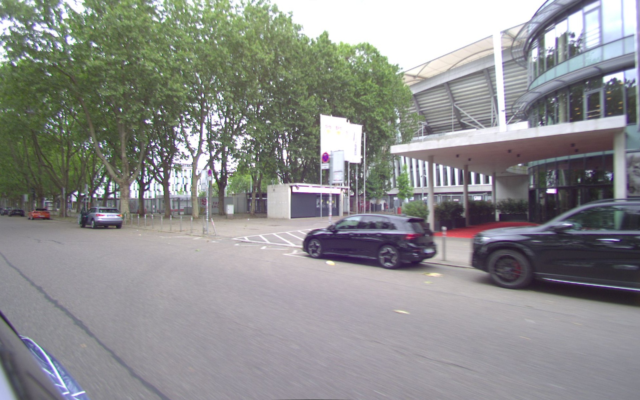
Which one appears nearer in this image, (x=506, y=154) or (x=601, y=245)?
(x=601, y=245)

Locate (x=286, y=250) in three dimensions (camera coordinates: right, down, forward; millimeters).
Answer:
(-1107, 1944, 12876)

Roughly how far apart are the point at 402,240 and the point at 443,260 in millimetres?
2389

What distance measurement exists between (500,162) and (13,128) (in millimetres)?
48468

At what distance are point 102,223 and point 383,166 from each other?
41.7 meters

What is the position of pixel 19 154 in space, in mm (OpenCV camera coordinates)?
(-55668, -8163, 62568)

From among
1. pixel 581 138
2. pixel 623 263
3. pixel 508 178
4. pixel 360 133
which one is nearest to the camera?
pixel 623 263

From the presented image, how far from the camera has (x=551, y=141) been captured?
47.0ft

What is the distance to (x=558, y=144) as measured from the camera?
599 inches

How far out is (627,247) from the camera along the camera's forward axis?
556cm

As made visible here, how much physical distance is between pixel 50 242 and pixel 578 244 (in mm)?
18244

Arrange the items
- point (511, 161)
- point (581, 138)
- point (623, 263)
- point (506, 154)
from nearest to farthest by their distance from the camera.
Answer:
point (623, 263)
point (581, 138)
point (506, 154)
point (511, 161)

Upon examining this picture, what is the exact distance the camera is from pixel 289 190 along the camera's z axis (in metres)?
33.9

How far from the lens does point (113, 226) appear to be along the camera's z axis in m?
24.0

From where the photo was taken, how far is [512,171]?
2827 centimetres

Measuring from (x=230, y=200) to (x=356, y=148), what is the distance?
87.5 feet

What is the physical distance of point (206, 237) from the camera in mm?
18575

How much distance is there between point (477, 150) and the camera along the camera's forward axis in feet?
54.1

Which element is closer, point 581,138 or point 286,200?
point 581,138

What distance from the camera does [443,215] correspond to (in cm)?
1948

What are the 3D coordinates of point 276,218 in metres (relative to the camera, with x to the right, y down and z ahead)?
(-4.06, 2.03, 34.84)

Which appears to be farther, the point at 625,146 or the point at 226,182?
the point at 226,182

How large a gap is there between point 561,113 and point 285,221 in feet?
74.3
